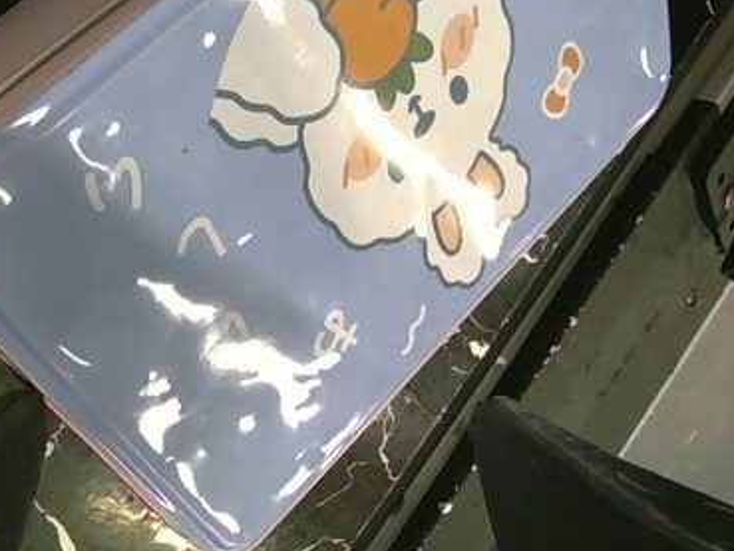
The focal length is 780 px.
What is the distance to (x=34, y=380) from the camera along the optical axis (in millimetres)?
128

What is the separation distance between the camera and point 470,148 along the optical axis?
190mm

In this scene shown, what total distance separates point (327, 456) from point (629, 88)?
0.133m

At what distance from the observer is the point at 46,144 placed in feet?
0.382

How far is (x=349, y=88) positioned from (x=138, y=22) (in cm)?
4.8

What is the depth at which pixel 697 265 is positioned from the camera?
1.395ft

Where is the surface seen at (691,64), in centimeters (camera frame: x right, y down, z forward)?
(14.1, -9.2, 36.4)

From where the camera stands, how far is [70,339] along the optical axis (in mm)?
129

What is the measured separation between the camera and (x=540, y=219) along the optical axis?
0.219m

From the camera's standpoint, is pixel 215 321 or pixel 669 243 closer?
pixel 215 321

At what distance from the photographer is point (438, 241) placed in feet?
0.630

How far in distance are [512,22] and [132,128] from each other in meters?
0.100

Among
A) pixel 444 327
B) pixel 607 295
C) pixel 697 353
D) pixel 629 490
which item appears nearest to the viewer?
pixel 629 490

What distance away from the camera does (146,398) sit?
0.475ft

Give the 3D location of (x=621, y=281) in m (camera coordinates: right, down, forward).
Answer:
(0.117, 0.003, 0.378)

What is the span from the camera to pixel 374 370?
190 millimetres

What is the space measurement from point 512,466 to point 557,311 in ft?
0.787

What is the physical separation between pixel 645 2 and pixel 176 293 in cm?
15.5

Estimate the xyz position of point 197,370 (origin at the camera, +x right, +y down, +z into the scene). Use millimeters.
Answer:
(-34, 19, 152)

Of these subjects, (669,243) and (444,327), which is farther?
(669,243)

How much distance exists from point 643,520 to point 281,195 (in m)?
0.091

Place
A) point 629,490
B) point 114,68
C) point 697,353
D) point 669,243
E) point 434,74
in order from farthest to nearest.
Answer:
point 697,353 > point 669,243 > point 434,74 > point 114,68 > point 629,490

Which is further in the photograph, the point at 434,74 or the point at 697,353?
the point at 697,353
